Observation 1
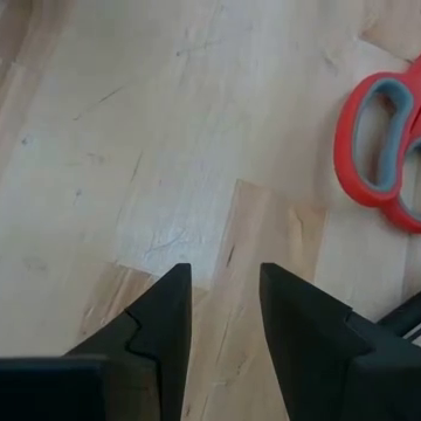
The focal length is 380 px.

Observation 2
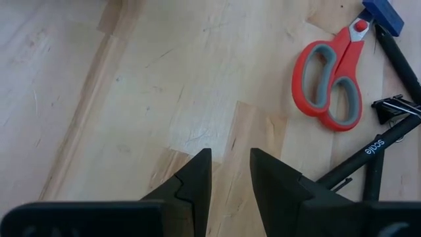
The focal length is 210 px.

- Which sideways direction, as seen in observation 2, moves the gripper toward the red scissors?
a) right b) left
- a)
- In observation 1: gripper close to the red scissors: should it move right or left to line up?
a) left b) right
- b)
